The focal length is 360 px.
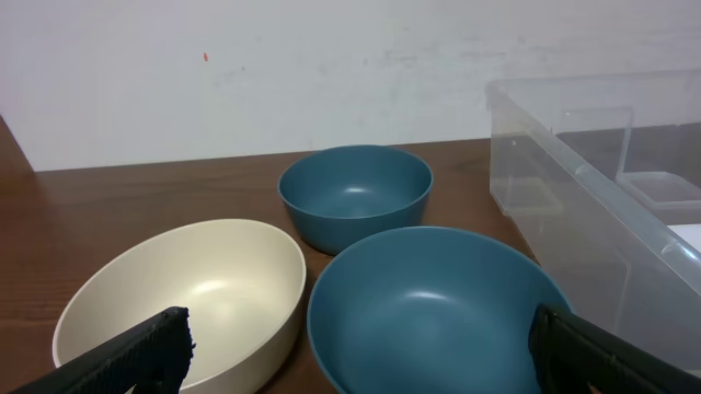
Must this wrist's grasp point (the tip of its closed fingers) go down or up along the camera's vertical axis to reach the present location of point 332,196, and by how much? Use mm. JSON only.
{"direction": "up", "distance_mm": 35}

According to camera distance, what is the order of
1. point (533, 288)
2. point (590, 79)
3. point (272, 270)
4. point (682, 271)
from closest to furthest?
point (682, 271) → point (533, 288) → point (272, 270) → point (590, 79)

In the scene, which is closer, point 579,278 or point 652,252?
point 652,252

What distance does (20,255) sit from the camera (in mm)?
409

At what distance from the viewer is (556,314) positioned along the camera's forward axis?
8.4cm

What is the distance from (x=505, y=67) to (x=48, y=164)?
30.69 inches

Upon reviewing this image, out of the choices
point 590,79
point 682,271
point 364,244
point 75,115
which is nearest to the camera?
point 682,271

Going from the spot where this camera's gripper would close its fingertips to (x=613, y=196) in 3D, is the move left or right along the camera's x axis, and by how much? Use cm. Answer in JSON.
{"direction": "right", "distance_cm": 15.0}

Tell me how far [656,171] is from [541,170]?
0.932ft

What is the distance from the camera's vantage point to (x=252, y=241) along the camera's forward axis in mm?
322

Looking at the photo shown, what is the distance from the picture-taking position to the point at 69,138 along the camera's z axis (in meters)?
0.583

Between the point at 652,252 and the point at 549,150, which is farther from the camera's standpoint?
the point at 549,150

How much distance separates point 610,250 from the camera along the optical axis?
21.0 centimetres

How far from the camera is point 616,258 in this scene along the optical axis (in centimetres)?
20.7

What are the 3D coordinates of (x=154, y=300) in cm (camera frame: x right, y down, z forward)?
(-17.2, 8.9, 30.7)

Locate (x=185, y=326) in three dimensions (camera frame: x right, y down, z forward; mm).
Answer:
(-45, 35, 95)

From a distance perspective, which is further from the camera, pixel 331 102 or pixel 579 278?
pixel 331 102

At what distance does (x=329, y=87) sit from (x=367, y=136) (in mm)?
104

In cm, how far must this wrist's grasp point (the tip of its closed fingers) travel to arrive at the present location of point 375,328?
20.7

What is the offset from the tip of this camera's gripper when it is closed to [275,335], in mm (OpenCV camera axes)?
(-47, 52, 125)

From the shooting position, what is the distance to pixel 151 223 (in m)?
0.451

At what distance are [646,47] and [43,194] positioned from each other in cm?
96.5

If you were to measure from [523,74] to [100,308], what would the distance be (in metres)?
0.613

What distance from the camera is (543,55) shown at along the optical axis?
54.6cm

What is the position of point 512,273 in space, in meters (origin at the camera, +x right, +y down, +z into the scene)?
(0.119, 0.056, 0.266)

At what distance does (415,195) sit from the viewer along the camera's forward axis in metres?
0.411

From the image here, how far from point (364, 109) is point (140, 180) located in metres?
0.377
